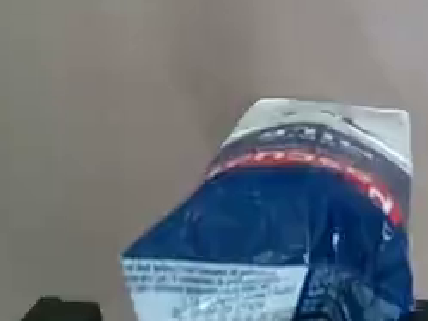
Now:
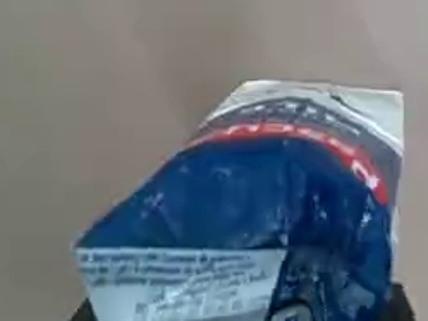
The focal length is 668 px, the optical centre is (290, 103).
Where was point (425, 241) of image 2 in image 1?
out of view
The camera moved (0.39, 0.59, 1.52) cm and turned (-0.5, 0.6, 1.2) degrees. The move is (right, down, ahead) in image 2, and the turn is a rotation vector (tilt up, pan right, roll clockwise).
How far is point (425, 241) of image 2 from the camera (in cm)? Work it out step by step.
Same point in image 1: out of view, so can't triangulate
Depth by eye ≈ 31.7 cm
